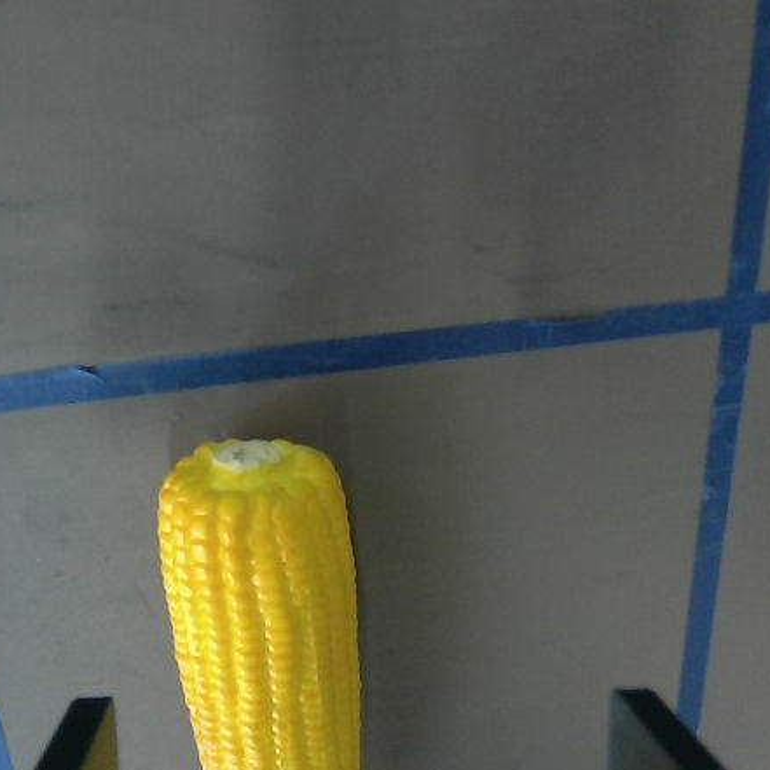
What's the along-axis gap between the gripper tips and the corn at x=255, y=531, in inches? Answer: ~1.6 in
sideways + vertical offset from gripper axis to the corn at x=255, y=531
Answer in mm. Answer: Left 22 mm; up 26 mm
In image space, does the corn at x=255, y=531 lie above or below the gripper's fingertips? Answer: Above
